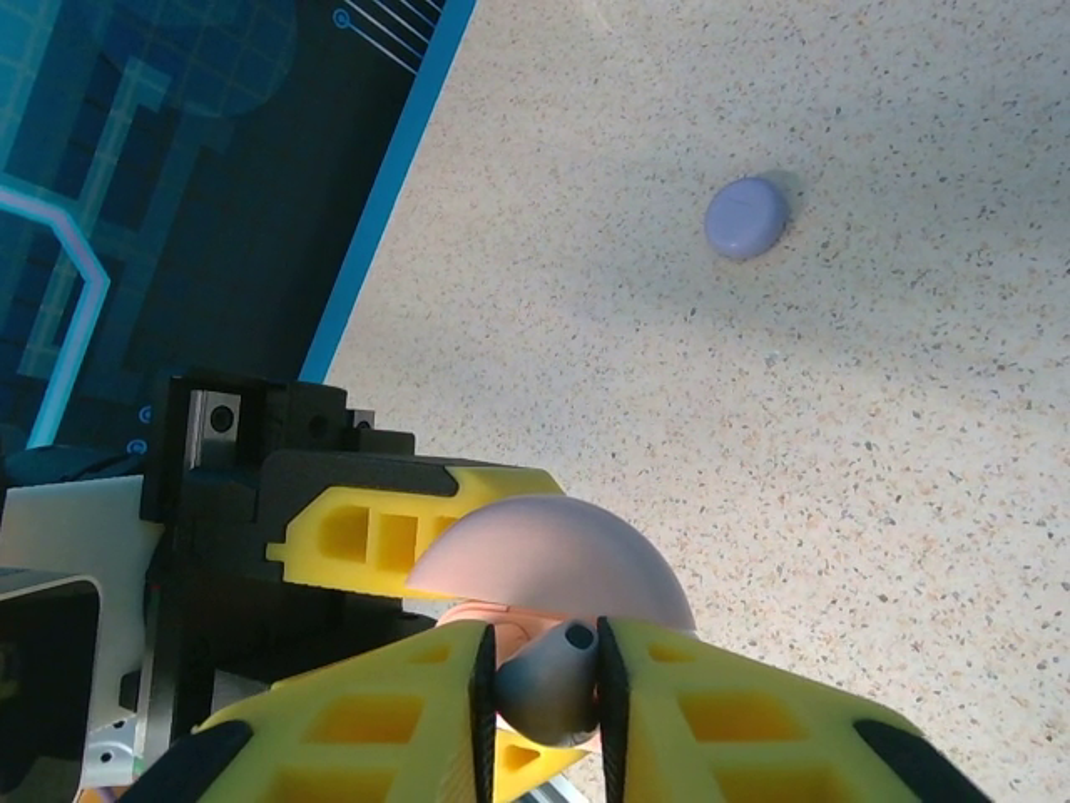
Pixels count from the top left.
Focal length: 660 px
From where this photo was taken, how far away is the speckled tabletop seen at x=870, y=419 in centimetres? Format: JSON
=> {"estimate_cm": 33.3}
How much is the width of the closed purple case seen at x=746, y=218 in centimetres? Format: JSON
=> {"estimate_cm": 4.7}
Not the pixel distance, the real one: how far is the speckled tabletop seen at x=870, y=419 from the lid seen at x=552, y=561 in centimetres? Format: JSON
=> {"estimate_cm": 27.8}
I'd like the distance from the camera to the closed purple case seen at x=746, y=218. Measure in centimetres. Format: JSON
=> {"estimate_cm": 38.4}
